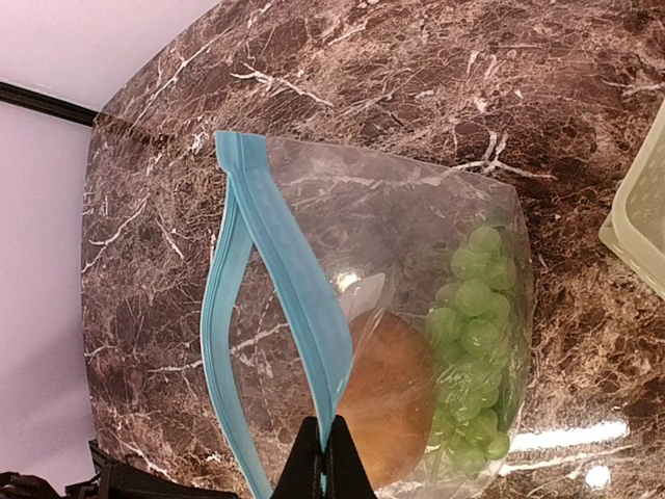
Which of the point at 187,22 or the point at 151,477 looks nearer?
the point at 151,477

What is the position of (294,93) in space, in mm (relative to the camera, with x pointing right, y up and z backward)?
(-28, 156, -330)

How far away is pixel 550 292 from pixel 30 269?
796 mm

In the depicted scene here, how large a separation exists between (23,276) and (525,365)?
781mm

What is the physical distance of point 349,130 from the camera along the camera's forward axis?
292mm

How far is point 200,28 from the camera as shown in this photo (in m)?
0.450

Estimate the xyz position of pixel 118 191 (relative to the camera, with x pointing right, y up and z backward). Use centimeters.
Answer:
(-33.5, 9.6, -51.5)

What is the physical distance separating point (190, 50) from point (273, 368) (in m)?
0.459

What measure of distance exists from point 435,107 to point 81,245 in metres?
0.671

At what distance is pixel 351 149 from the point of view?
0.289 meters

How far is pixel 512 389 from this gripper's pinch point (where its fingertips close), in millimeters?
167

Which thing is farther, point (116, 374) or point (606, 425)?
point (116, 374)

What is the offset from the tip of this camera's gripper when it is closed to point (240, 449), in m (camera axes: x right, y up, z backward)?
(-0.034, -0.030, -0.034)

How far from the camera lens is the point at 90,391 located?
54.2 cm

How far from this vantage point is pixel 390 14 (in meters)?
0.280

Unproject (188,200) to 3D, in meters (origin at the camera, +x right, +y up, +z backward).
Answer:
(-0.160, 0.060, -0.402)

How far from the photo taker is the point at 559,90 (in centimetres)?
20.1

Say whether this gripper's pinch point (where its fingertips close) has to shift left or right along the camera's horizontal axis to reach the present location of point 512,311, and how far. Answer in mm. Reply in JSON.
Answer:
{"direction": "right", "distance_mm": 123}

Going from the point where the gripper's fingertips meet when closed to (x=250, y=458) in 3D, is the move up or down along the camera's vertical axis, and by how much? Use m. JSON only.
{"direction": "down", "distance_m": 0.034}

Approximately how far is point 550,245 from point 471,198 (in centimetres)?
6.5

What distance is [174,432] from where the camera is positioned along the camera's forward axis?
388 mm

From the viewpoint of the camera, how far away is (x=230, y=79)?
0.387 m

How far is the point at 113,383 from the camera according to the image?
0.485 m

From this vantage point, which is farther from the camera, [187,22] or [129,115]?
[129,115]

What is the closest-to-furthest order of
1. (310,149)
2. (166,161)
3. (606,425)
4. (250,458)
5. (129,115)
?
(250,458)
(606,425)
(310,149)
(166,161)
(129,115)

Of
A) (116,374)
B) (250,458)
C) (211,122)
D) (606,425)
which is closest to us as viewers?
(250,458)

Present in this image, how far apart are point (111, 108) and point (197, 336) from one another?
20.71 inches
